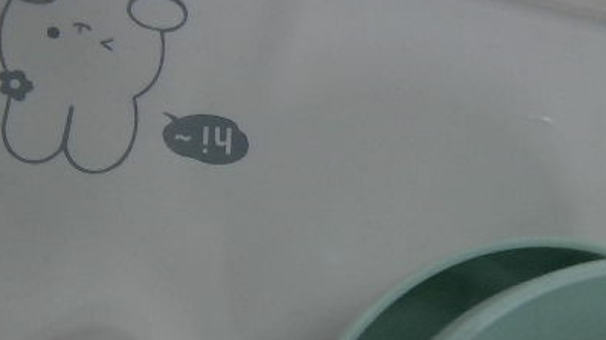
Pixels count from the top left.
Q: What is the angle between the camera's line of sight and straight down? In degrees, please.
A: 8°
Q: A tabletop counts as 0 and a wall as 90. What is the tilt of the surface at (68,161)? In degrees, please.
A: 0°
